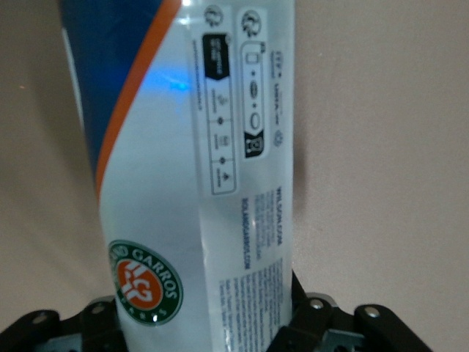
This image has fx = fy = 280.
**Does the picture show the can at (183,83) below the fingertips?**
no

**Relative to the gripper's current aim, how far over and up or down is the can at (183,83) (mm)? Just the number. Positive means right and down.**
(-4, -94)

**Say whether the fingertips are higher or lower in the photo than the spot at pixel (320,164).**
lower

